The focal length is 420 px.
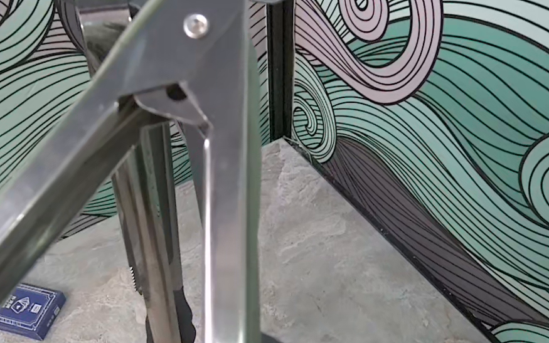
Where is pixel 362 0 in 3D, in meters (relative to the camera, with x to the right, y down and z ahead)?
(0.101, -0.185, 0.558)

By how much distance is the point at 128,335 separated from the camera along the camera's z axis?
0.49 meters

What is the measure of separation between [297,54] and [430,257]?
34.6 centimetres

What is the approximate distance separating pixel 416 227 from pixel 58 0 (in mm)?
521

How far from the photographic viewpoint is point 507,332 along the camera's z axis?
502 mm

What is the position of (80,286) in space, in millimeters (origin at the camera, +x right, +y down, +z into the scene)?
(-265, 147, 538)

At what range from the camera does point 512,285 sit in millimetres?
484

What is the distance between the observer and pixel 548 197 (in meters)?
0.43

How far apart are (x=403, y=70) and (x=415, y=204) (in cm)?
15.8

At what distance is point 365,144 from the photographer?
625mm

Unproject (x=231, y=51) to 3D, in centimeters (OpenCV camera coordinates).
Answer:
(-1.0, -2.4, 9.8)

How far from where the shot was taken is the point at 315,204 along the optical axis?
2.169 feet

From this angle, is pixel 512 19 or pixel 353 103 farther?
pixel 353 103

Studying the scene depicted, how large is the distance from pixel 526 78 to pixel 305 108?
0.35 meters

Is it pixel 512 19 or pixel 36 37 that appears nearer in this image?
pixel 512 19

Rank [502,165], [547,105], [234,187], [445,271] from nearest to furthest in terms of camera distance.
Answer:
[234,187] → [547,105] → [502,165] → [445,271]

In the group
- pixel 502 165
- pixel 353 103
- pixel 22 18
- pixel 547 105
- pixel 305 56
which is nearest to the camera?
pixel 547 105

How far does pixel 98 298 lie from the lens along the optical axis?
0.53 meters

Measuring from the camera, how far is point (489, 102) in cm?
45.4

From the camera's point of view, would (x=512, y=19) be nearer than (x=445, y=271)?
Yes

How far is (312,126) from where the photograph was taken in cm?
72.5

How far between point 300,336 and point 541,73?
0.34 m

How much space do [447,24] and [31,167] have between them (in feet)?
1.51
